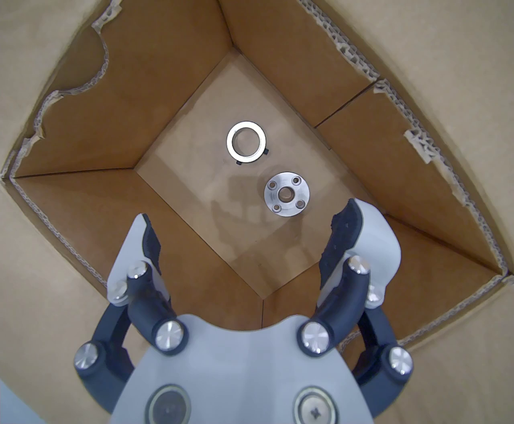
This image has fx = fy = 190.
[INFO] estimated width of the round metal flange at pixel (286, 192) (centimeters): 6
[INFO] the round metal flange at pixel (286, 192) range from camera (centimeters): 25
